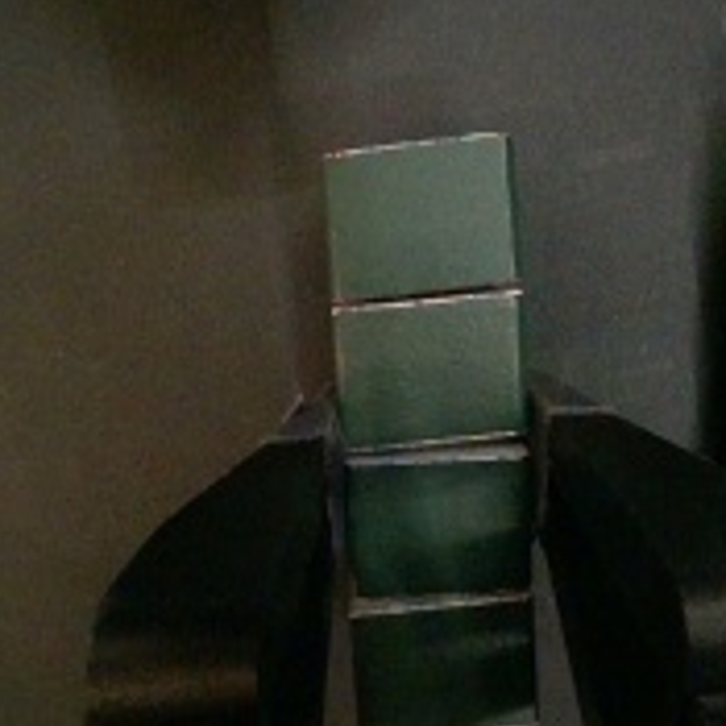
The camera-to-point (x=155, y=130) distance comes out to 16.4 centimeters.
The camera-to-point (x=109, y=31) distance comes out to 16.3 centimeters.
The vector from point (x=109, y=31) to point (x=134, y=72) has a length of 1.0 centimeters.
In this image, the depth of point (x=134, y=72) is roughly 16.3 centimeters.
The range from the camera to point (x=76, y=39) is 16.4 centimeters.
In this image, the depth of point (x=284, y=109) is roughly 16.1 centimeters.
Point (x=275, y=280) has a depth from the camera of 16.4 centimeters.
